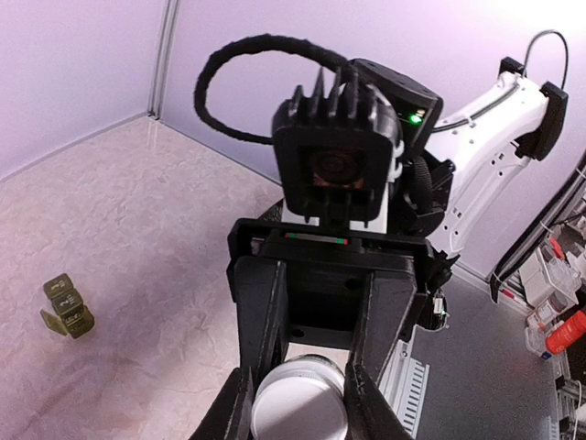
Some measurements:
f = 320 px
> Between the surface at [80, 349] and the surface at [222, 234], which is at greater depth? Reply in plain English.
I think the surface at [222, 234].
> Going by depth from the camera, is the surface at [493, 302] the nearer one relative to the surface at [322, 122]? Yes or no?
No
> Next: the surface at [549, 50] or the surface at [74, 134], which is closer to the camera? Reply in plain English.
The surface at [549, 50] is the nearer one.
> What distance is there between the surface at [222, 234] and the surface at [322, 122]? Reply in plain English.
My estimate is 49.6 centimetres.
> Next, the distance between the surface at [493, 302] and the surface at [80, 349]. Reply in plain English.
I'd say 80.5 centimetres.
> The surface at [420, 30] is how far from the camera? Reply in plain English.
Estimated at 51.1 centimetres.
